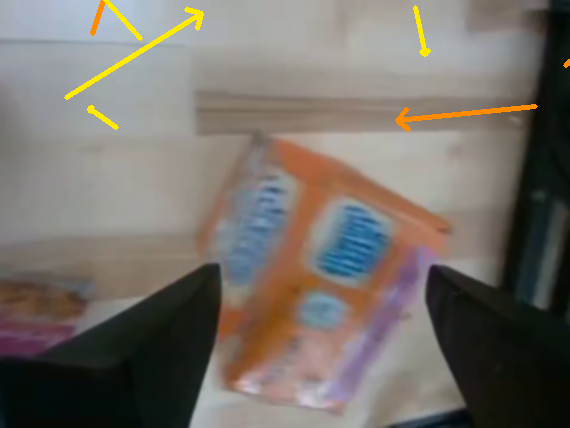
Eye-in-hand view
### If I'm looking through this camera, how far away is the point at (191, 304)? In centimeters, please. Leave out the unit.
8.2

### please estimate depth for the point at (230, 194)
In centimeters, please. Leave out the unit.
21.0

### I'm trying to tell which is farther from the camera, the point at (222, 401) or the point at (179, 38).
point at (222, 401)

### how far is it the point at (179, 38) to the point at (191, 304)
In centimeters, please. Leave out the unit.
14.8

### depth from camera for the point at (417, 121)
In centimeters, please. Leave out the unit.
22.4

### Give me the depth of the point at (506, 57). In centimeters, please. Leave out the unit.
22.6

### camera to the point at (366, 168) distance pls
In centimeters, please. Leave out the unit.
22.4

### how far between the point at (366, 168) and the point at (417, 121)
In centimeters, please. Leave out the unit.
4.0

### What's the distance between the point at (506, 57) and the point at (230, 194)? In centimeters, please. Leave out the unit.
18.1

